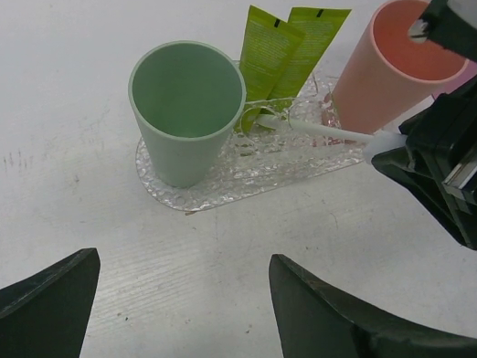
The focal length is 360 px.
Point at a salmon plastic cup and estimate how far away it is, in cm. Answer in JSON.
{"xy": [392, 72], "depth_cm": 28.7}
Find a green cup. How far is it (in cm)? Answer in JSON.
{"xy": [187, 87], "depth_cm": 31.8}
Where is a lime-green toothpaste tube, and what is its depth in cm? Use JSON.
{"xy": [319, 23], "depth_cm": 27.4}
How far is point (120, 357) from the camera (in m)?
0.336
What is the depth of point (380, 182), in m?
0.405
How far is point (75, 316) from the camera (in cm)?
12.4
